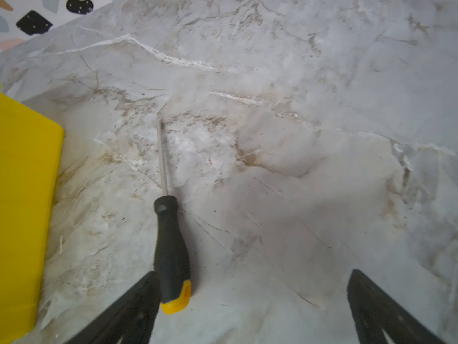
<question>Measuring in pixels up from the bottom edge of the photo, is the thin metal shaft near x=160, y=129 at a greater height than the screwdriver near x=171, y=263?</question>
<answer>yes</answer>
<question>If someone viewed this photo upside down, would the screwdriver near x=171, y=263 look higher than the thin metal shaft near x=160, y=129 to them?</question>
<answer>yes</answer>
